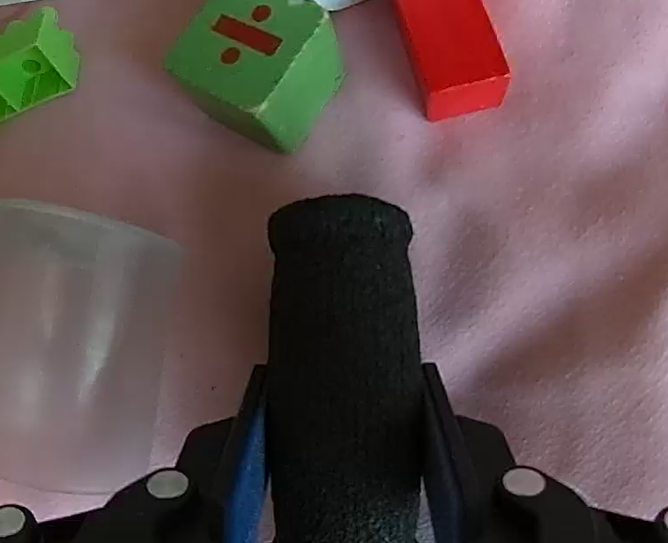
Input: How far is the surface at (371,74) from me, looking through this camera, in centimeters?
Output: Roughly 13.1 centimeters from the viewpoint.
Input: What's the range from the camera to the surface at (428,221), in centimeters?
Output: I'd say 12.5 centimeters.
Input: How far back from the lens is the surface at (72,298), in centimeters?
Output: Depth: 9.6 centimeters.
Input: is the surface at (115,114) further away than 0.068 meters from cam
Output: yes
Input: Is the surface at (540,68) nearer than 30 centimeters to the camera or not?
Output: yes
